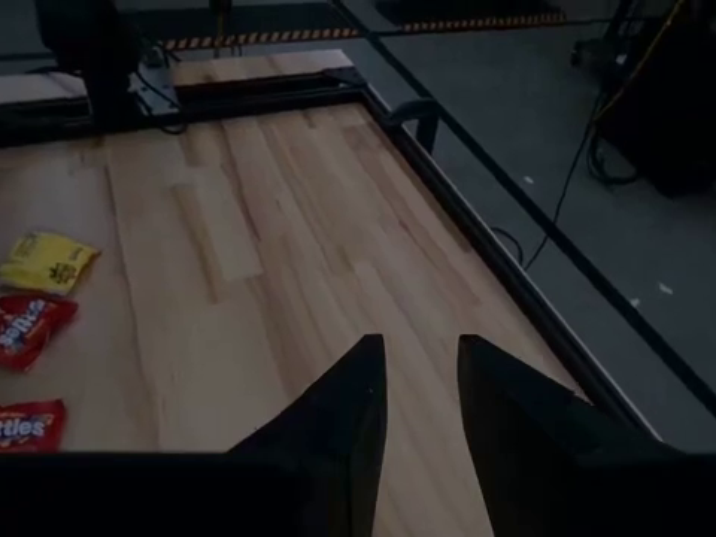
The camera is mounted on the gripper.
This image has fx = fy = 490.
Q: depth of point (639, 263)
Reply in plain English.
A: From where the picture was taken, point (639, 263) is about 185.0 cm away.
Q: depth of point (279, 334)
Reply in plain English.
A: From where the picture was taken, point (279, 334) is about 48.9 cm away.
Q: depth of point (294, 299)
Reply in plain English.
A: From where the picture was taken, point (294, 299) is about 52.0 cm away.
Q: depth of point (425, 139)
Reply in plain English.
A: From where the picture was taken, point (425, 139) is about 77.6 cm away.
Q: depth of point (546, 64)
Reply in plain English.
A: From where the picture was taken, point (546, 64) is about 297.3 cm away.
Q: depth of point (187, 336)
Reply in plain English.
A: From where the picture was taken, point (187, 336) is about 47.8 cm away.
